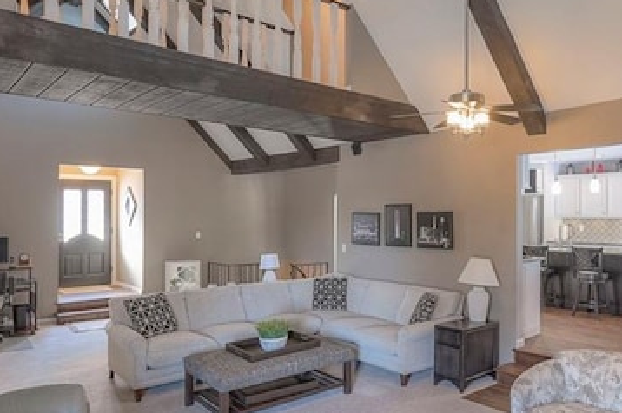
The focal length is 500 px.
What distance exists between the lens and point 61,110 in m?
9.04

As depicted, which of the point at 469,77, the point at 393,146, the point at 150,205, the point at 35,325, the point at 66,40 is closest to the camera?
the point at 66,40

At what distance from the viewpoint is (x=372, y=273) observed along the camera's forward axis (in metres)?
6.95

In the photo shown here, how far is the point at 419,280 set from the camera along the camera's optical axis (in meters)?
6.23

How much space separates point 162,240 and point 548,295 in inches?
277

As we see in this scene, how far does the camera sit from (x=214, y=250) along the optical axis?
10.6 metres

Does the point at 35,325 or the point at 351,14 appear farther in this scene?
the point at 35,325

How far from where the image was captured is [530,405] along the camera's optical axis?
123 inches

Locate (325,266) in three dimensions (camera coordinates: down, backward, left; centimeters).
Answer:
(119, -1004, -36)

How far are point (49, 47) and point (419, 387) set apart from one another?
4221 millimetres

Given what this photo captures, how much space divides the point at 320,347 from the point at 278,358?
18.2 inches

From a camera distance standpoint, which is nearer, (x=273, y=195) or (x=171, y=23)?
(x=171, y=23)

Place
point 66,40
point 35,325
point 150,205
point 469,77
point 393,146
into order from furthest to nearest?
1. point 150,205
2. point 35,325
3. point 393,146
4. point 469,77
5. point 66,40

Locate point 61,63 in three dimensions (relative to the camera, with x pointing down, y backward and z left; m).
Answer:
(-1.02, -3.94, 1.72)

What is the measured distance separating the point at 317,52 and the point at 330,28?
0.32 meters

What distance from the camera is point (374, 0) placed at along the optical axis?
17.2 feet

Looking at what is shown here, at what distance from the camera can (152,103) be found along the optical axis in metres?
4.96

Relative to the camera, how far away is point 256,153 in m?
9.69

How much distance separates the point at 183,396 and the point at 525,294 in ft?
12.2

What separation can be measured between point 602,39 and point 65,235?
31.8 feet

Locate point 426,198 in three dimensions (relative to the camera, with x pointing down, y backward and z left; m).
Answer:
(-0.10, -6.15, -1.48)

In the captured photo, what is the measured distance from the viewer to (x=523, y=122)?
15.9 ft

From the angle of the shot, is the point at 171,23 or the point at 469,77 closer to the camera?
the point at 469,77
